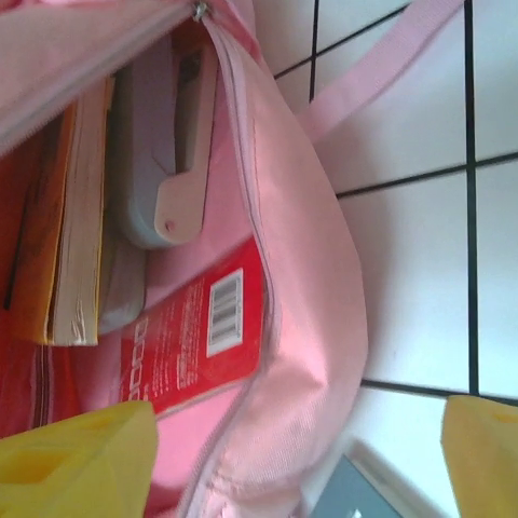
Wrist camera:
To separate the red packet seen at (x=194, y=344) from the gripper, is it good advice to move the red packet seen at (x=194, y=344) toward the camera image's left?
yes
If the red packet seen at (x=194, y=344) were moved across to the opposite side of the gripper, which way would it go in the image, left or right?
right
